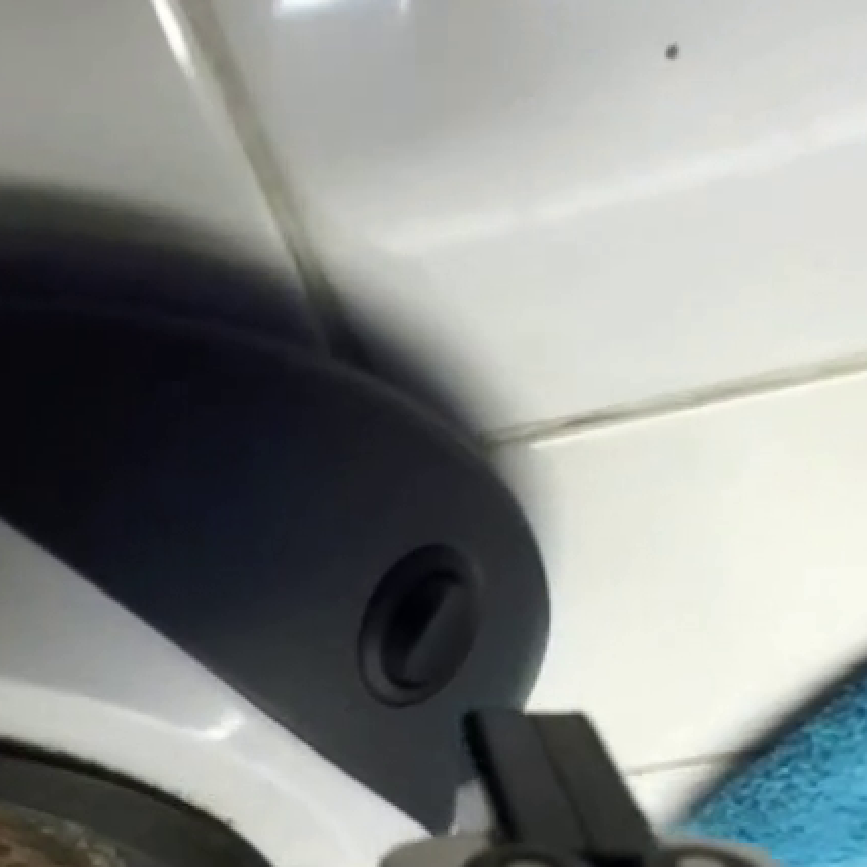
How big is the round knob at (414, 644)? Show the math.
True size ≈ 2.4 cm
Edges: (397, 705), (442, 547)
Apparent size = sqrt((442 - 397)^2 + (705 - 547)^2) = 164 px
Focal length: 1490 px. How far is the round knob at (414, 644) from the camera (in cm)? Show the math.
Distance from the camera = focal length * true size / apparent size = 1490 * 2.4 / 164 = 21.8 cm
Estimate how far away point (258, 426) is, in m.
0.200
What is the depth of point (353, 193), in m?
0.189
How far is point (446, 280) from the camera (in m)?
0.201
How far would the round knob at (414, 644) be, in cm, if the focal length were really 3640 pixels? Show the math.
Distance from the camera = focal length * true size / apparent size = 3640 * 2.4 / 164 = 53.3 cm
